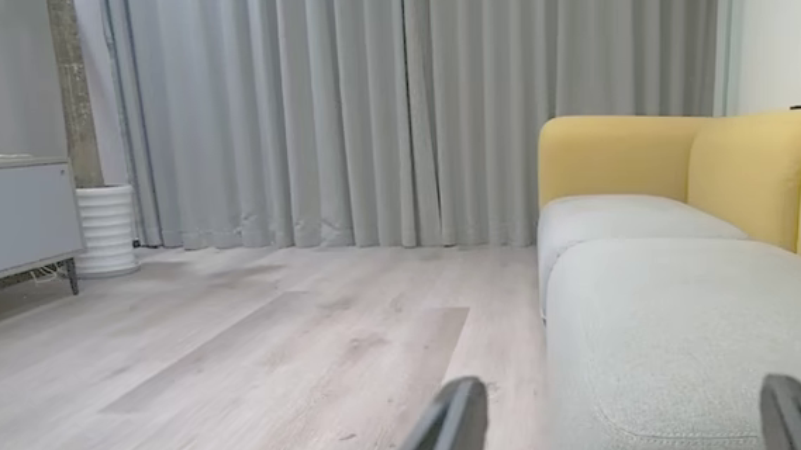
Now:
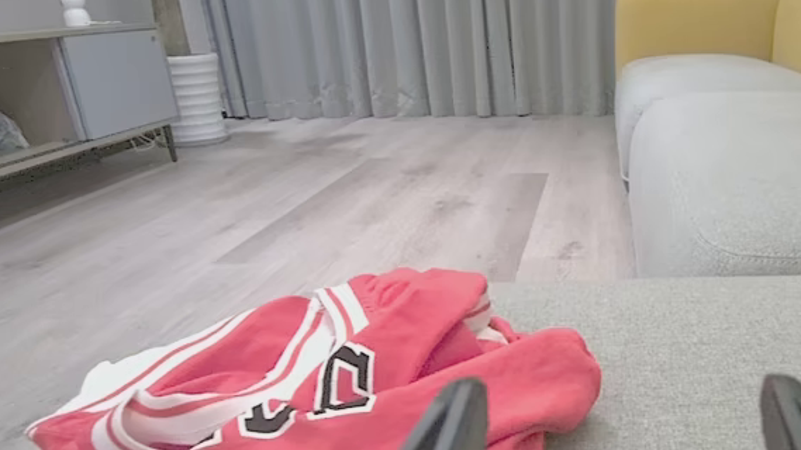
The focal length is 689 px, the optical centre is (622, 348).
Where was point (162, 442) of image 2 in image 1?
out of view
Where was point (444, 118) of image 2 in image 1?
[367, 249]
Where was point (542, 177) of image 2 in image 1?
[463, 312]
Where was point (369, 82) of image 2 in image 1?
[292, 212]
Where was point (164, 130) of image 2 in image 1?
[66, 262]
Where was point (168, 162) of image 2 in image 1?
[68, 295]
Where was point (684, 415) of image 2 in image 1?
out of view
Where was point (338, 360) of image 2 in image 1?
out of view
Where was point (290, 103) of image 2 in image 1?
[208, 232]
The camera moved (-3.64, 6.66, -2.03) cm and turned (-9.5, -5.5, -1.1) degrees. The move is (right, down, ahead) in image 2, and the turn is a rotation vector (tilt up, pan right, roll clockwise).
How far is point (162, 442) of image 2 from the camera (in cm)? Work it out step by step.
Same point in image 1: out of view, so can't triangulate
Estimated depth ≈ 24.2 cm
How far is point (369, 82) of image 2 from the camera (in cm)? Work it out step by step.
Same point in image 1: (292, 212)
Lens distortion: small
Without the rotation = (292, 212) rotated by (9.5, 5.5, 1.1) degrees = (360, 91)
Shift in x = 360 - 369 = -9 px, too small to triangulate
Estimated depth ≈ 356.6 cm
